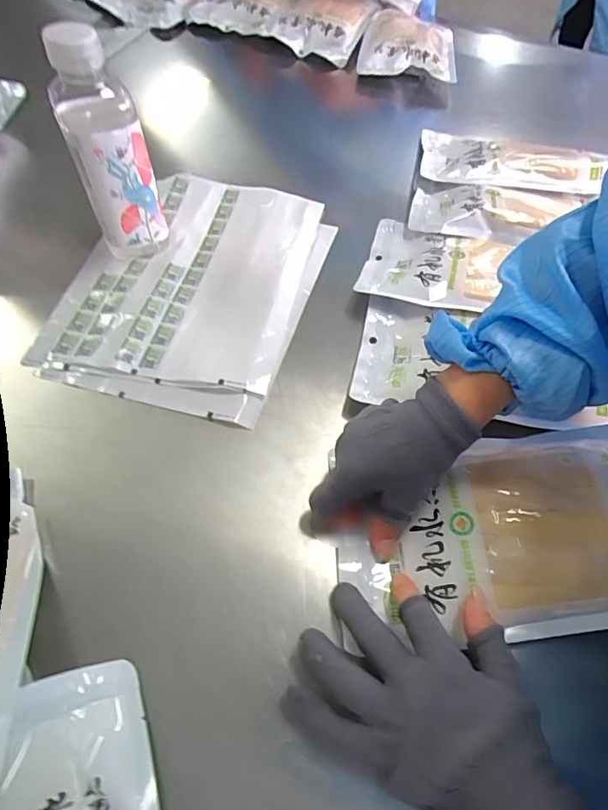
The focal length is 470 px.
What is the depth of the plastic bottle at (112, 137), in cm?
42.8
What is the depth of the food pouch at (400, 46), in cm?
81.5
